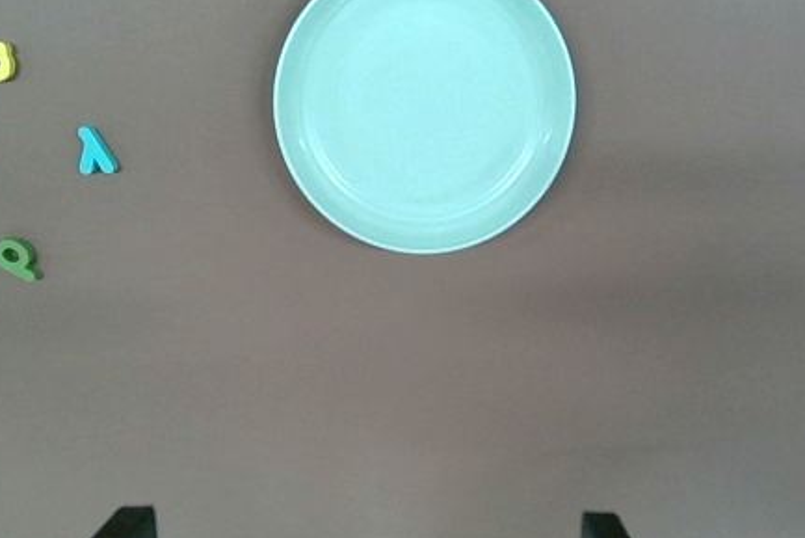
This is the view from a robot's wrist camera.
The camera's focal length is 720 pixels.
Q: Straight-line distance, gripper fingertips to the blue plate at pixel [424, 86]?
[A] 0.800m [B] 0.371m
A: B
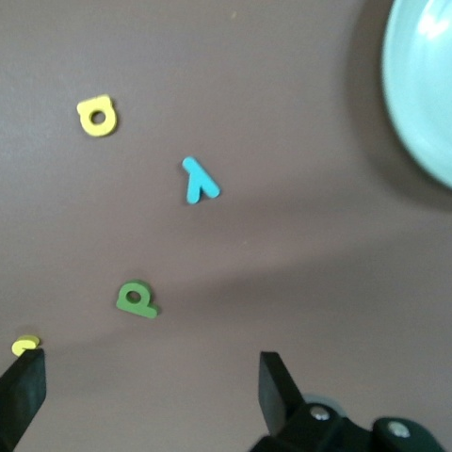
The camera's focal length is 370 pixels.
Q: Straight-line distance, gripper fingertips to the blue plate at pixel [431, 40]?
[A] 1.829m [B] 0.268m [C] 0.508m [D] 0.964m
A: B
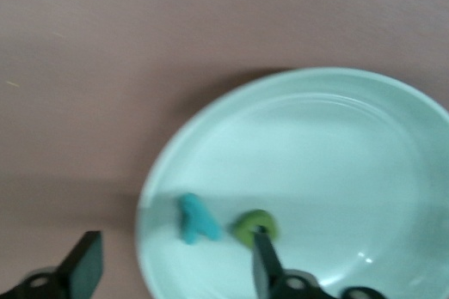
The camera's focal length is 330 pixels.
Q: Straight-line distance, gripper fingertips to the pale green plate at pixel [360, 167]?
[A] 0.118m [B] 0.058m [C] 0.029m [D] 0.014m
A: A
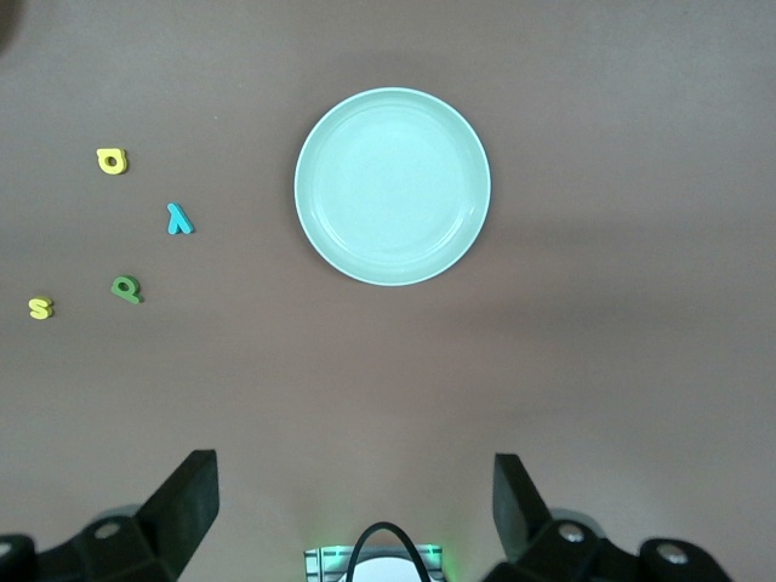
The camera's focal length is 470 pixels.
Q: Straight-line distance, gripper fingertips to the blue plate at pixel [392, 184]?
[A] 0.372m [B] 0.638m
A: A
